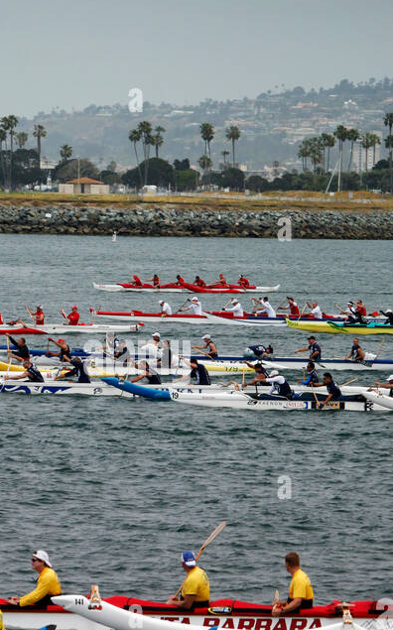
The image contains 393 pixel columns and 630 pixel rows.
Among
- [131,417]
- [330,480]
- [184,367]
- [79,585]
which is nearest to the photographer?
[79,585]

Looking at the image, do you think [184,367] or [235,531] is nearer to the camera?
[235,531]

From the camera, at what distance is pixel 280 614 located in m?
26.1

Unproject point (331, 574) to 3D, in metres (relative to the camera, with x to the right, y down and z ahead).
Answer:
(3.27, 6.28, 31.75)

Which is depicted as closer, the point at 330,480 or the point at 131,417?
the point at 330,480

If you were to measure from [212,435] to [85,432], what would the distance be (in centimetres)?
487

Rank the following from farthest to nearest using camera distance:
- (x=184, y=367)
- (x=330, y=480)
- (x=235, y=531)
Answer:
(x=184, y=367) → (x=330, y=480) → (x=235, y=531)

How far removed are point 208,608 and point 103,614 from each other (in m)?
2.12

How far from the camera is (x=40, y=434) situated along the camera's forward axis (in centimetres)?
5003

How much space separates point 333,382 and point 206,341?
320 inches

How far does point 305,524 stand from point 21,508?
8.26 metres

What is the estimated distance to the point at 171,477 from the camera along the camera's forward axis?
42.9 meters

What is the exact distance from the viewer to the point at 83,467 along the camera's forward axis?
4403cm

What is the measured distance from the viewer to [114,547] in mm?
33826

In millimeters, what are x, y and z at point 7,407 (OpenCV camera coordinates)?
(-7939, 3873, 55157)

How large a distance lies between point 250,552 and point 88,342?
121ft

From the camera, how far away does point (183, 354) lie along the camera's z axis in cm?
6618

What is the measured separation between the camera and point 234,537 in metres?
35.8

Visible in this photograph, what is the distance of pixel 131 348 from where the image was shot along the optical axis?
6771 cm

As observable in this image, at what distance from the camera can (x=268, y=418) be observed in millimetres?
54556

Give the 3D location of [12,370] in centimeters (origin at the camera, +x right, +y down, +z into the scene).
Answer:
(-814, 246, 5819)

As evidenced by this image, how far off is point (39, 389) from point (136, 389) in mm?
4394

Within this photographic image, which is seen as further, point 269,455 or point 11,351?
point 11,351
